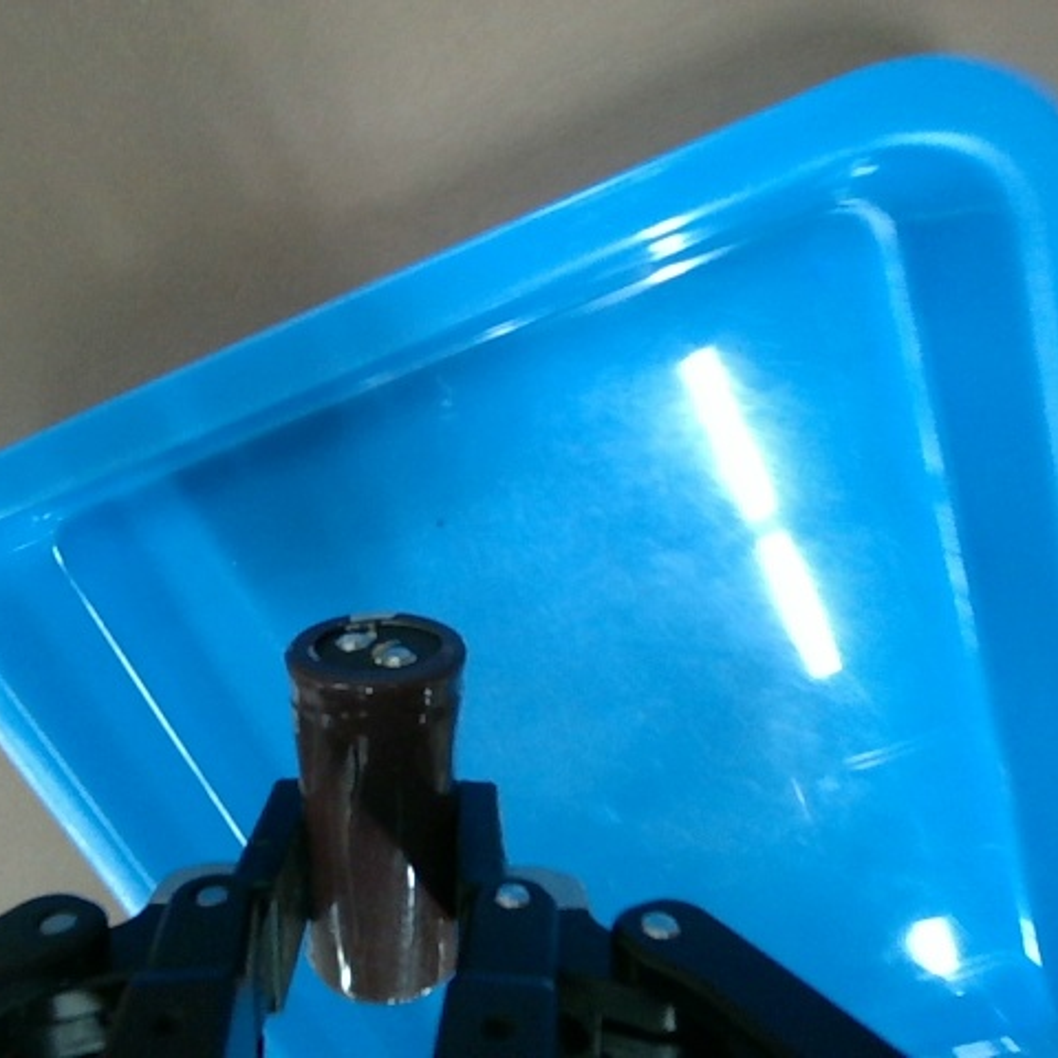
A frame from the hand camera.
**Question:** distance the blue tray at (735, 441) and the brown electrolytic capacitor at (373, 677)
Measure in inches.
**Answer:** 4.6 inches

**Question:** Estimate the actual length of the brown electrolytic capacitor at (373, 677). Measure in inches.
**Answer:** 2.5 inches

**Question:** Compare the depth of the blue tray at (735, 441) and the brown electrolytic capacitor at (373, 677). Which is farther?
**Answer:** The blue tray

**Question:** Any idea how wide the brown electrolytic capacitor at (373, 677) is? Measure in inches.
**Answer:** 0.9 inches

